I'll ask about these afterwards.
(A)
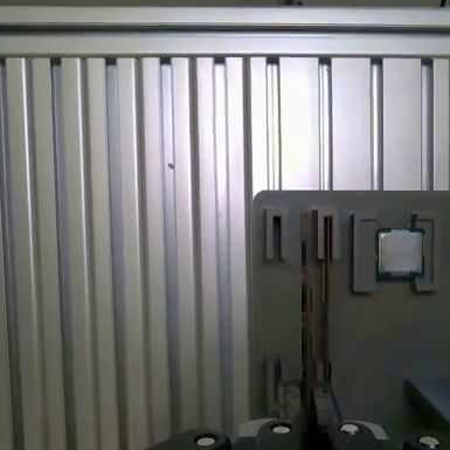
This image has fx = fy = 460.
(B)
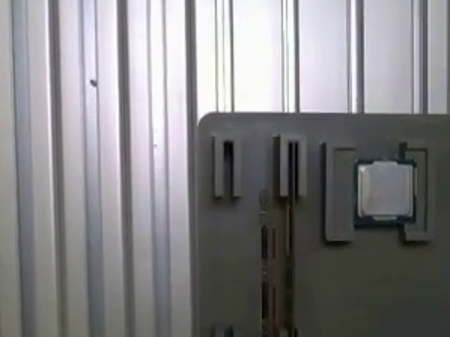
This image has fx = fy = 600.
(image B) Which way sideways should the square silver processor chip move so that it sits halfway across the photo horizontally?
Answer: left
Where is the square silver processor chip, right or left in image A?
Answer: right
